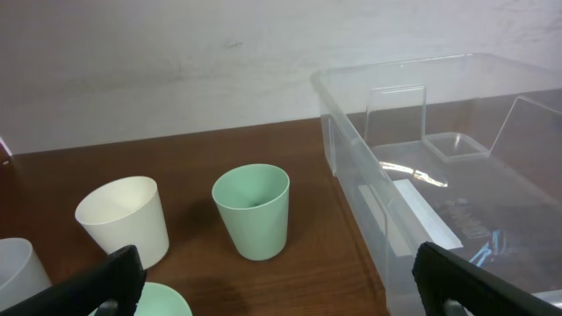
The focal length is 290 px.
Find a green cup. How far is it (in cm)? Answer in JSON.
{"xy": [250, 189], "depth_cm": 33.0}
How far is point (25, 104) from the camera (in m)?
0.582
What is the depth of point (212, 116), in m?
0.620
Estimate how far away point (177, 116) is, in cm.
61.3
